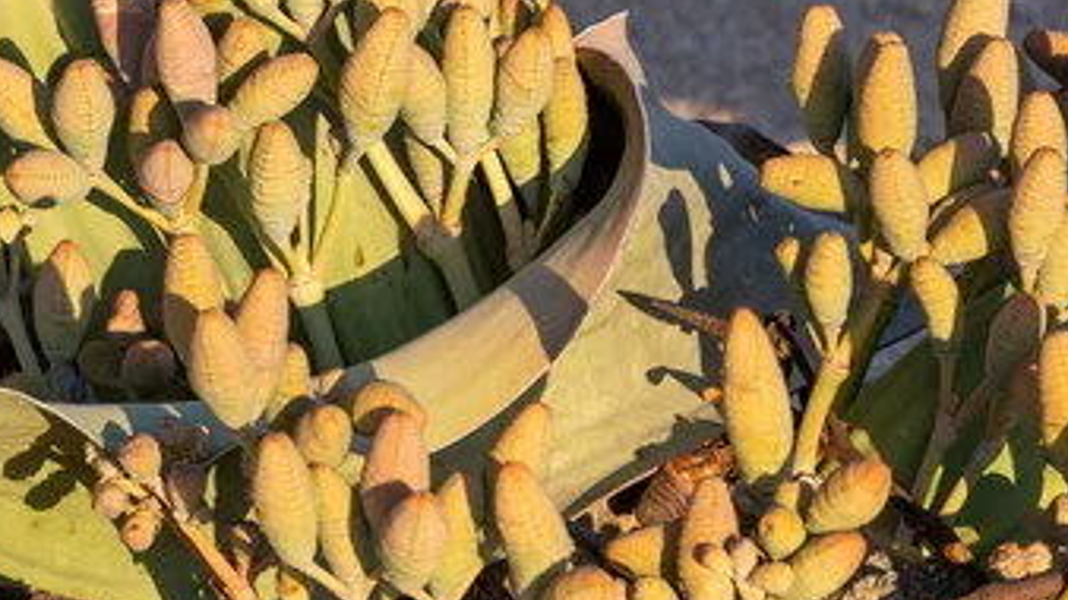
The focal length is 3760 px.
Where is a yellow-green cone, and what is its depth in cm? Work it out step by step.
Position in the image: (756, 399)
Endpoints: (744, 311), (766, 478)
Size in pixels = √((766 - 744)² + (478 - 311)²) = 168 px
Actual size ≈ 5.1 cm
Distance from the camera = focal length × actual size / size in pixels = 3760 × 5.1 / 168 = 114.1 cm
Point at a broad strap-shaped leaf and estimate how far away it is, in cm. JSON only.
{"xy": [450, 371], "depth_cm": 119.7}
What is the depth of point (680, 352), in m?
1.297
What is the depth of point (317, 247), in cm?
130.1
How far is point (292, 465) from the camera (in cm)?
110.4
